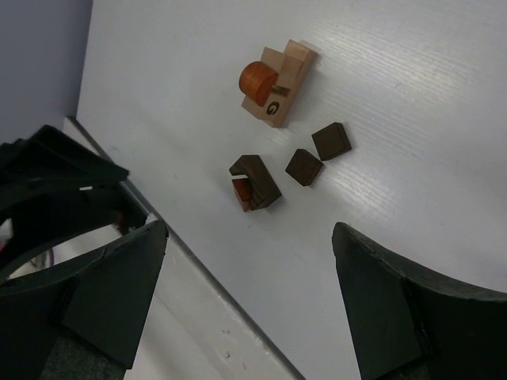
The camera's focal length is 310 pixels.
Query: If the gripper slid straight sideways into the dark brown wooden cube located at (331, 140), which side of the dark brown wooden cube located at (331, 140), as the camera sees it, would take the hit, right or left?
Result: left
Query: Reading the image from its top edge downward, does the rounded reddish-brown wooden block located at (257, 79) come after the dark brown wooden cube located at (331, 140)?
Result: no
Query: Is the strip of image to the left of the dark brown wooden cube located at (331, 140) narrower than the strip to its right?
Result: no
